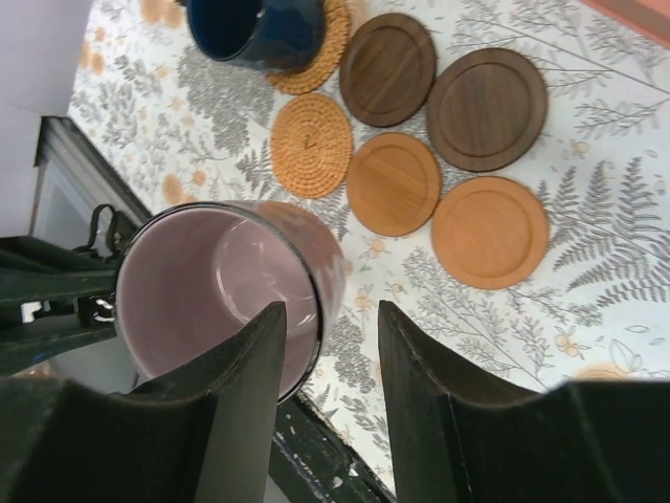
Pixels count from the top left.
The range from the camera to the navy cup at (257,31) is 30.2 centimetres.
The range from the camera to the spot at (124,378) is 66.7 centimetres.
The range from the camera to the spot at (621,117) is 27.1 centimetres.
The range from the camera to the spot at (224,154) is 46.7 centimetres.
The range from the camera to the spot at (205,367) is 8.5 centimetres.
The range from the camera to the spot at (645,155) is 26.8 centimetres.
